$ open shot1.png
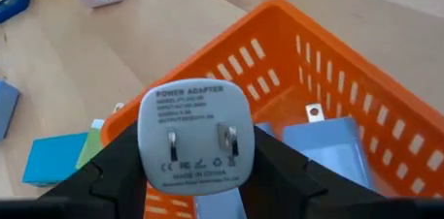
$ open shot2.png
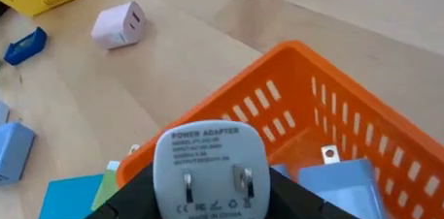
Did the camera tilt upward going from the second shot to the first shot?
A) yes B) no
B)

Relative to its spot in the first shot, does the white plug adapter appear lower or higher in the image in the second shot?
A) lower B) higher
A)

